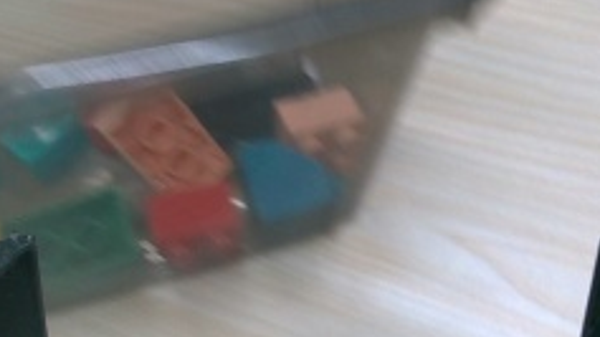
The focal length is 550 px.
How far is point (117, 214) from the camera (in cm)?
16.5
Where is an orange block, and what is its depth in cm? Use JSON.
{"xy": [150, 125], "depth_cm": 13.2}
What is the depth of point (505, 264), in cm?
22.5
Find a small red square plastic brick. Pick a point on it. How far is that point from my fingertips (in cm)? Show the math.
Where the fingertips would meet: at (305, 247), depth ≈ 11.2 cm
Small red square plastic brick: at (193, 216), depth ≈ 18.0 cm
Forward = object depth − fingertip depth = 18.0 − 11.2 = 6.8 cm
Right of the fingertips ≈ -3.1 cm
Down from the fingertips ≈ -0.6 cm
Distance = √(forward² + right² + down²) = √(6.8² + (-3.1)² + (-0.6)²) = 7.5 cm
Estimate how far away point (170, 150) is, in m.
0.143
